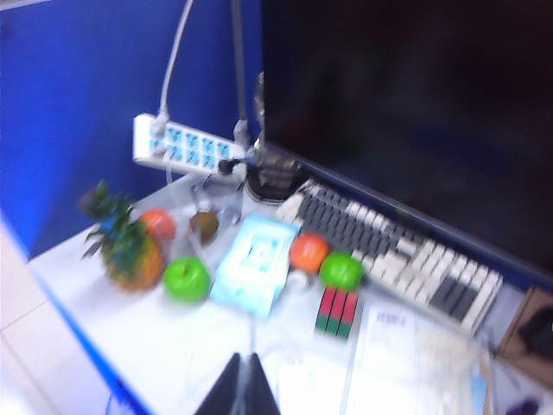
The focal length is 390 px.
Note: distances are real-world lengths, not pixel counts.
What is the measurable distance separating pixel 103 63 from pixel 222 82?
305 millimetres

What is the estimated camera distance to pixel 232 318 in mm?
703

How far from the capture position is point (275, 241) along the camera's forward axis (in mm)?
779

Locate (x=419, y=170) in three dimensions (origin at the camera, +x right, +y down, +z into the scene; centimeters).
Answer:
(20.6, -5.3, 58.8)

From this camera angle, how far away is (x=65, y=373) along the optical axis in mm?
1449

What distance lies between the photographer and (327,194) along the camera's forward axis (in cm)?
87.5

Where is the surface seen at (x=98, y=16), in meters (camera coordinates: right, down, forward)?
(-0.310, -0.321, 0.670)

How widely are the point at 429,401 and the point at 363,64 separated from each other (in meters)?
0.504

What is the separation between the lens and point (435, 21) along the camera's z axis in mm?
453

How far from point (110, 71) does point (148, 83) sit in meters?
0.086

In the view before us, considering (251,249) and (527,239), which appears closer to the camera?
(527,239)

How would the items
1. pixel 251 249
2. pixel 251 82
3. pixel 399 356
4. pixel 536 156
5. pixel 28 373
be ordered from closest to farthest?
pixel 536 156
pixel 399 356
pixel 251 249
pixel 251 82
pixel 28 373

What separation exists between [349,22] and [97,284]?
2.078 ft

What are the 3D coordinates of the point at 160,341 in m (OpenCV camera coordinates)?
(-0.205, 0.230, 0.668)

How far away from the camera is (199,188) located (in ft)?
2.984

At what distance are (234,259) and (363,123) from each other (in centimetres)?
34.6

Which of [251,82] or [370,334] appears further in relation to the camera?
[251,82]

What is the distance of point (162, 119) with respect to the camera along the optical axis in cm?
79.2

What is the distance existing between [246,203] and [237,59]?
0.349 meters

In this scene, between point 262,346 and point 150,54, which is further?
point 150,54

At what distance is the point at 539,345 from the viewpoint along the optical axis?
62.5cm

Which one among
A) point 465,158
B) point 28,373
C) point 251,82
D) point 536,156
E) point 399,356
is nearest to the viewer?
point 536,156

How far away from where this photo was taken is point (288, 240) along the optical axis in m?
0.782
